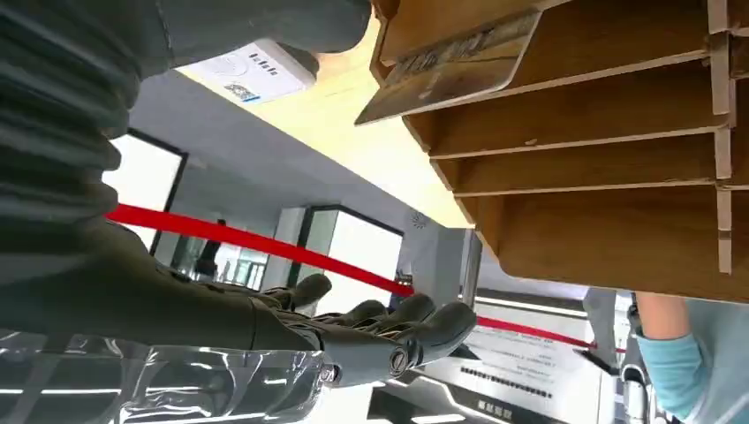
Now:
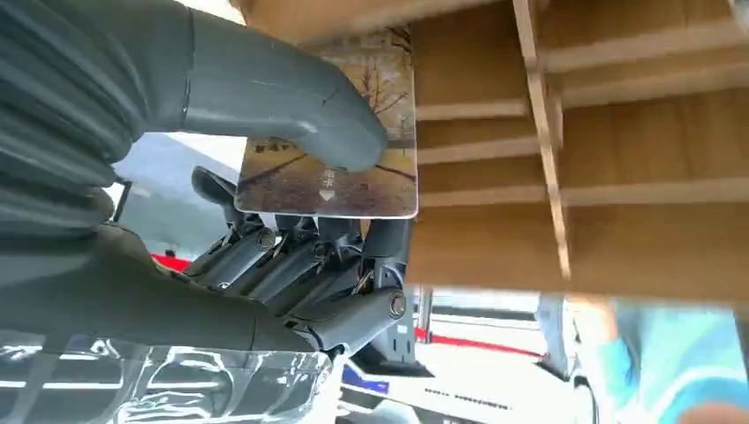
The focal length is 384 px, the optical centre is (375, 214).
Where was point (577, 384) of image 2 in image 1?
[627, 378]
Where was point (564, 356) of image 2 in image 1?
[613, 347]
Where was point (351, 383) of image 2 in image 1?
hidden
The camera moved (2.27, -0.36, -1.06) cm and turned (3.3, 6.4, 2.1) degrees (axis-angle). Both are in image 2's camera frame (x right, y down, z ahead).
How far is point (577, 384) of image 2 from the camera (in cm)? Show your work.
Match in image 1: (627, 378)
Lens distortion: small
With the camera's turn undone = (627, 378) rotated by (-3.3, -6.4, -2.1) degrees = (581, 385)
Parallax in x = 581 − 577 = 4 px, too small to triangulate
Estimated depth ≈ 187.5 cm
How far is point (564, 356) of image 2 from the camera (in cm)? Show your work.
Match in image 1: (613, 347)
Lens distortion: small
With the camera's turn undone = (613, 347) rotated by (-3.3, -6.4, -2.1) degrees = (566, 356)
Parallax in x = 566 − 564 = 2 px, too small to triangulate
Estimated depth ≈ 306.8 cm
